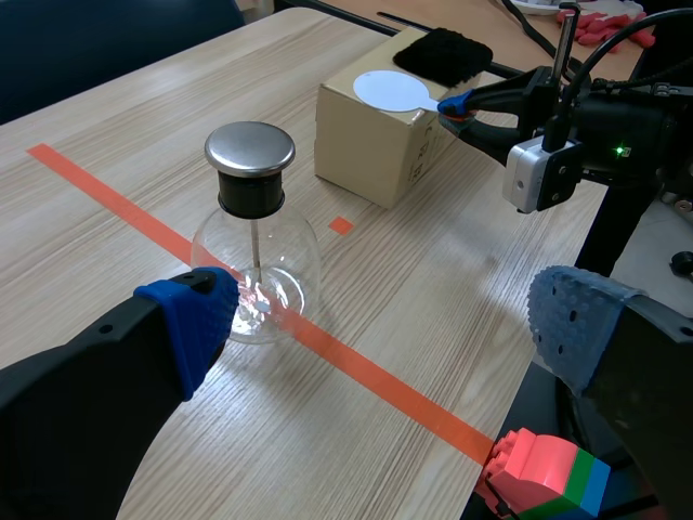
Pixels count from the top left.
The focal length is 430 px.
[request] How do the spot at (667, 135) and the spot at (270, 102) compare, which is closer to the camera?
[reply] The spot at (667, 135)
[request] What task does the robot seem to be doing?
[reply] Probably an electrostatics demonstration
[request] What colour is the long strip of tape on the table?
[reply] Orange
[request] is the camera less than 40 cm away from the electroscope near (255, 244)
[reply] Yes
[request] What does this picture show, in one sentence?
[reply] A wooden-topped table holds a round glass vessel with a metal disc on top and a box with a black cloth on it, while a robot gripper holds a white disc-shaped object nearby.
